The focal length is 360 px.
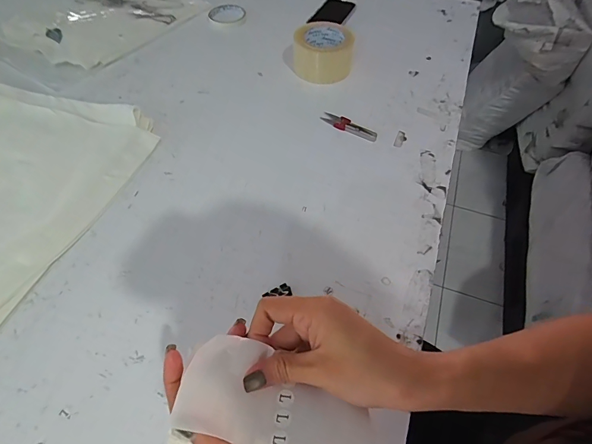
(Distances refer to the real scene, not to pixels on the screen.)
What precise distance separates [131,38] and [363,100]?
0.48 meters

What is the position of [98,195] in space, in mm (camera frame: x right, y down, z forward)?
(-278, -37, 507)

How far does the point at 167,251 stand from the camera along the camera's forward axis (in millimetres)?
465

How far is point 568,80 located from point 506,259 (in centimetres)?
67.8

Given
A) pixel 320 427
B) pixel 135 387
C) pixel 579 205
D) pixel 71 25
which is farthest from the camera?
pixel 579 205

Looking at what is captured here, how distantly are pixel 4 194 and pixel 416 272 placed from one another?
0.56m

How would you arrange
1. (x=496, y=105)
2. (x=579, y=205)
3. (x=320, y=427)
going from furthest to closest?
(x=496, y=105) → (x=579, y=205) → (x=320, y=427)

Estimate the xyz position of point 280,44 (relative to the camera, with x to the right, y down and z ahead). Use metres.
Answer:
(-0.031, -0.361, 0.732)

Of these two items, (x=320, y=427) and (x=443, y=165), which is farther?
(x=443, y=165)

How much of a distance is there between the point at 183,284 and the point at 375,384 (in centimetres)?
28.1

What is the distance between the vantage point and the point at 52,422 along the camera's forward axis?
1.160 feet

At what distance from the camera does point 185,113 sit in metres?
0.62

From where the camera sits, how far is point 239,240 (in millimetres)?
478

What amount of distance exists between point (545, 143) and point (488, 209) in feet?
1.03

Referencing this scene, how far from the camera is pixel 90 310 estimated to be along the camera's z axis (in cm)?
41.9

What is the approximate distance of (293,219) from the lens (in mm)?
501

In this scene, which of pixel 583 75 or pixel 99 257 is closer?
pixel 99 257

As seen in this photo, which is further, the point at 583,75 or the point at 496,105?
the point at 496,105

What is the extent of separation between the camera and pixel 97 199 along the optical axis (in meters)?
0.50

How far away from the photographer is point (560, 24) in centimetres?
123.3

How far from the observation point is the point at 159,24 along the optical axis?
74.5 centimetres

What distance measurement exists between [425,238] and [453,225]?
1.09m

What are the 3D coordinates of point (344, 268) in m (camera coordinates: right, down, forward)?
(0.062, 0.059, 0.460)
